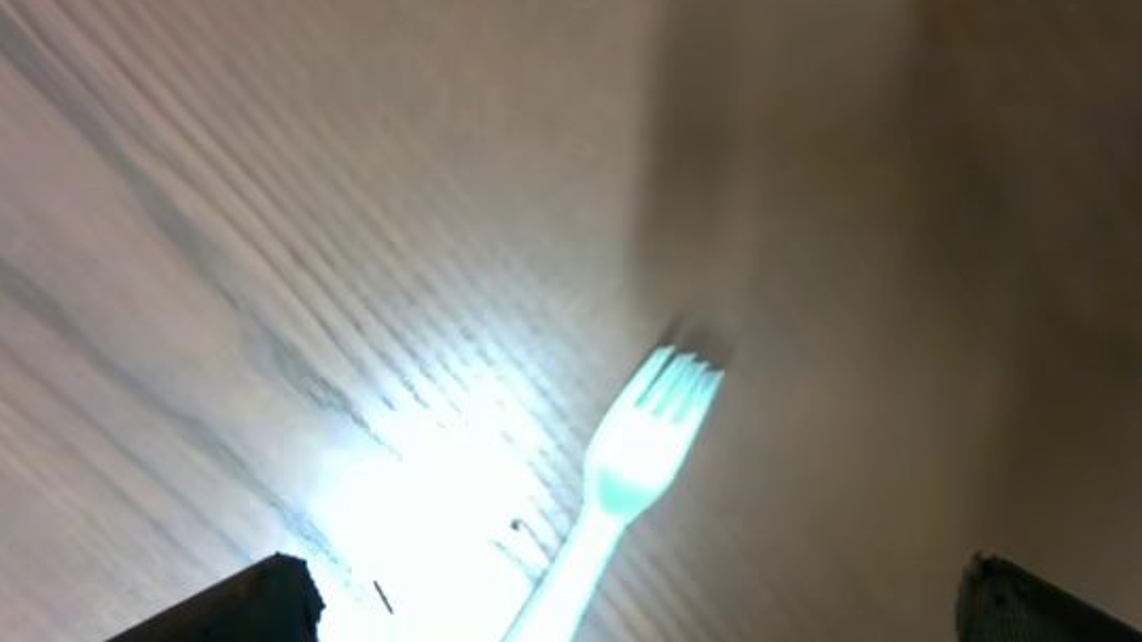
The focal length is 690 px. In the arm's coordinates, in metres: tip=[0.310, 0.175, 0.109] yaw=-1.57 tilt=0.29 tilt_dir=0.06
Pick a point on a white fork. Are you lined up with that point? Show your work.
White fork: at (653, 418)
Going straight down, the gripper lands at: (632, 399)
Gap right in the image ≈ 0.006 m
Gap up in the image ≈ -0.006 m
Image right, in the arm's axes = (cos(yaw), sin(yaw)) = (cos(-1.57), sin(-1.57)) = (0.001, -1.000)
Image up, in the arm's axes = (-sin(yaw), cos(yaw)) = (1.000, 0.001)
Move = gap right × image right + gap up × image up = 0.006 × (0.001, -1.000) + (-0.006) × (1.000, 0.001) = (-0.006, -0.006) m
New position = tip + move = (0.310, 0.175) + (-0.006, -0.006) = (0.304, 0.169) m
Distance to move = √((-0.006)² + (-0.006)²) = 0.008 m
Lined up (within 0.02 m)? 0.008 < 0.02, so yes
